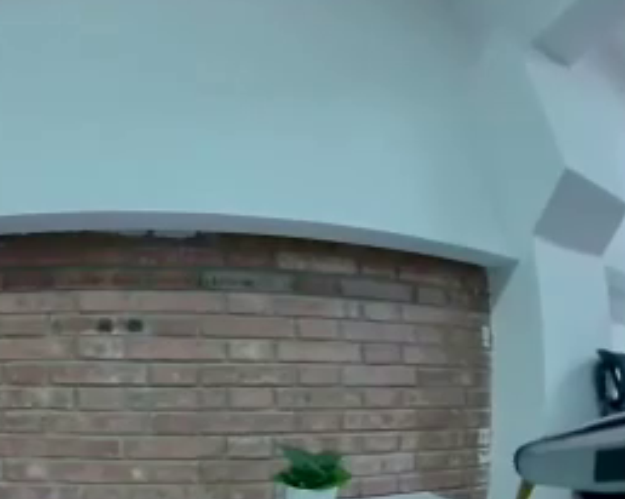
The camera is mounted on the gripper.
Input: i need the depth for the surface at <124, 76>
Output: 86.8 cm.
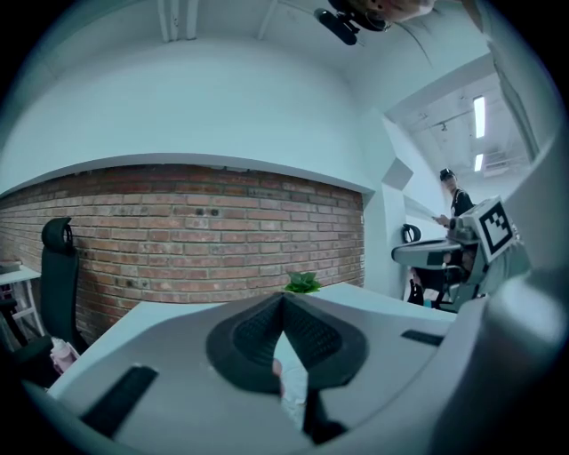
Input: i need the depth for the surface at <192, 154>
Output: 45.5 cm.
